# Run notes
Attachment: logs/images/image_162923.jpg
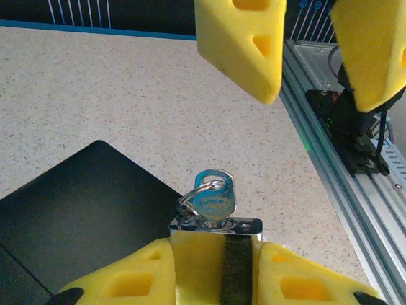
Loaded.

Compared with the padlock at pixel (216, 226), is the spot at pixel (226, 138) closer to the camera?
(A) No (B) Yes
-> A
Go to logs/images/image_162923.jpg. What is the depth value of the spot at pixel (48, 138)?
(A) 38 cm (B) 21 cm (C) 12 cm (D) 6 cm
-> A
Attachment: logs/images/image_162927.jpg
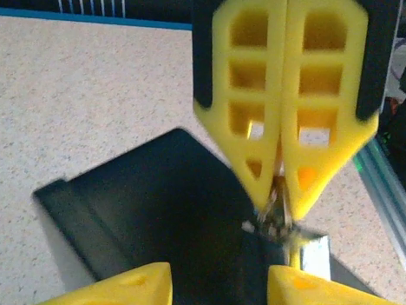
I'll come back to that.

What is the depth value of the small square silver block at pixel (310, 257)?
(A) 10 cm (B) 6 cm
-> A
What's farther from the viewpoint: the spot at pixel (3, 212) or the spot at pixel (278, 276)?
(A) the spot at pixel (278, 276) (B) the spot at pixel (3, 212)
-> B
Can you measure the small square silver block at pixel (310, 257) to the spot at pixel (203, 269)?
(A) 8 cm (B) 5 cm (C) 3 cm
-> B
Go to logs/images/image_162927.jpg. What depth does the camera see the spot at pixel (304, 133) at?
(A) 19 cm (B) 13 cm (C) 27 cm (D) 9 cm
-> D
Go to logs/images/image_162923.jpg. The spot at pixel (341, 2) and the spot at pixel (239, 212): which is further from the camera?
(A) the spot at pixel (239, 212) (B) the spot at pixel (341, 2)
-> A
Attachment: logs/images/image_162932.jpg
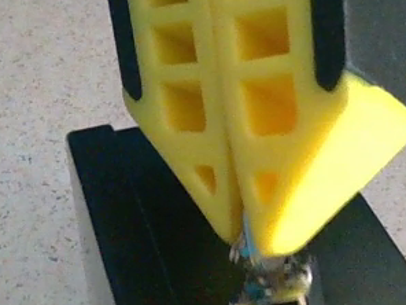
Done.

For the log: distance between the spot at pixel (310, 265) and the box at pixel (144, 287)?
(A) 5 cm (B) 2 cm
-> A
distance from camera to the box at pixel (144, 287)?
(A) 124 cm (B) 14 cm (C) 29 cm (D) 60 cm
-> B
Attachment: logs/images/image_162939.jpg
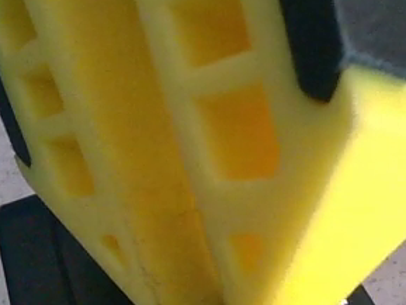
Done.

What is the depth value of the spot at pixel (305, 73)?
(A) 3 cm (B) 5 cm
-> B
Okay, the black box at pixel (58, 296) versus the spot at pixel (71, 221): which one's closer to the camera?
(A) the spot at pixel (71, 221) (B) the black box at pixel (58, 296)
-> A
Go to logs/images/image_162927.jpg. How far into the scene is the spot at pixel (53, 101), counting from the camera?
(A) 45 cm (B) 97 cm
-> A
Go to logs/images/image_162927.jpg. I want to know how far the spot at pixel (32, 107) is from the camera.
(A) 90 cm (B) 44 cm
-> B
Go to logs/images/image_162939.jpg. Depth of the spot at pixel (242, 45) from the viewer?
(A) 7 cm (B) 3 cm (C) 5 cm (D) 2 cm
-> A
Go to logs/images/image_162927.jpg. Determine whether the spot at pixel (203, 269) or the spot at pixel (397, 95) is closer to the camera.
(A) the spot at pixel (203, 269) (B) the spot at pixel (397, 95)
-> A
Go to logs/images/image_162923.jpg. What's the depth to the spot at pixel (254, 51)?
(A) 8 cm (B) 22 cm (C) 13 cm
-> A
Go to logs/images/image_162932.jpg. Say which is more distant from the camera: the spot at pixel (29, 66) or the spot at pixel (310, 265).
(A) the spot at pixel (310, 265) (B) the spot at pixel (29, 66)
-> B
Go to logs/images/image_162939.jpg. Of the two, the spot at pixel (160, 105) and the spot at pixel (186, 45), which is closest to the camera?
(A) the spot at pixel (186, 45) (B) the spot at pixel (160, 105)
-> A
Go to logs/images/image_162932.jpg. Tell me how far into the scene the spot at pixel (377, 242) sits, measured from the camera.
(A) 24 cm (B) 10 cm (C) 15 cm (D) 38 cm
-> C
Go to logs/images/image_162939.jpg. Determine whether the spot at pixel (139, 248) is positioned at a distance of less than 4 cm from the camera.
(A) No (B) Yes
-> A
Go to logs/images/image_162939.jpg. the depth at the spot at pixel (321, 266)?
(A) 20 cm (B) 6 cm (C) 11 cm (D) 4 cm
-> B
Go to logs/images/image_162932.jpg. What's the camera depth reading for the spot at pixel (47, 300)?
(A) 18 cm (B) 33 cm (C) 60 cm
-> B
